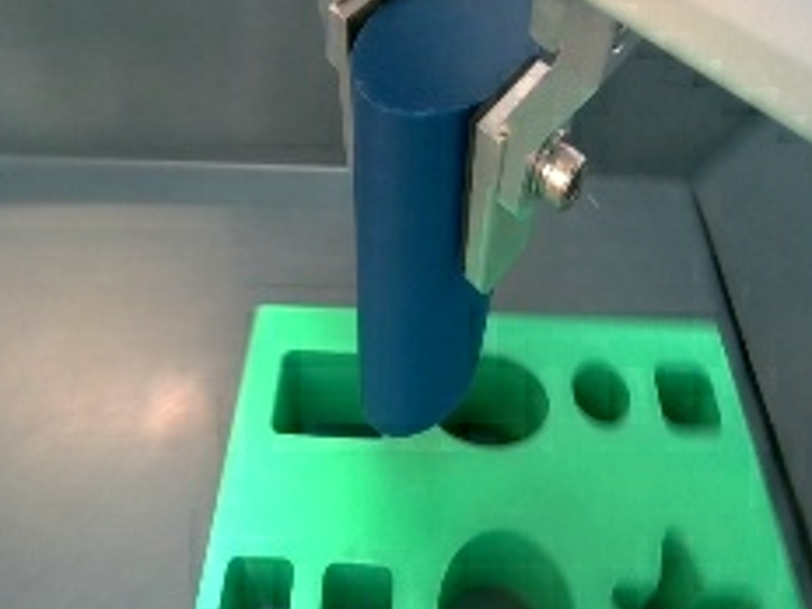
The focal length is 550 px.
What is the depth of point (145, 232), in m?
0.371
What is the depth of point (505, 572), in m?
0.240
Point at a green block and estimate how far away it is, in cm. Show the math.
Position in the image: (596, 484)
Endpoints: (211, 533), (775, 533)
Size in pixels = 775 − 211 = 564 px
Physical size ≈ 22.8 cm
Depth = focal length × physical size ÷ size in pixels = 550 × 22.8 ÷ 564 = 22.2 cm
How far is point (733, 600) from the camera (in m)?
0.211
